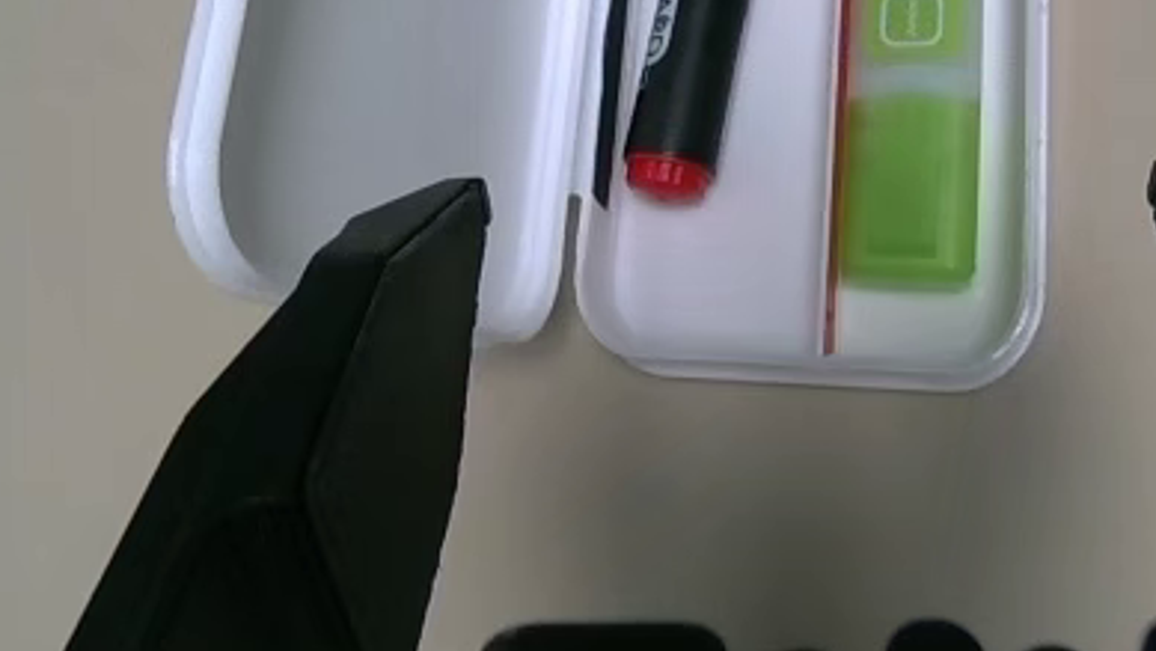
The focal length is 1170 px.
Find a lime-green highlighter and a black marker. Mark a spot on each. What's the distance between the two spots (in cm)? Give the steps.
Lime-green highlighter: at (913, 72), depth ~ 21.6 cm
Black marker: at (682, 105), depth ~ 22.1 cm
Gap in the image plane ~ 4.3 cm
Depth gap = 22.1 - 21.6 = 0.5 cm
Total distance = sqrt(gap in the image plane**2 + depth gap**2) = sqrt(4.3**2 + 0.5**2) = 4.3 cm
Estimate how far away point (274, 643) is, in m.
0.079
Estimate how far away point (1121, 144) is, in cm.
21.7
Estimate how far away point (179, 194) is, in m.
0.146
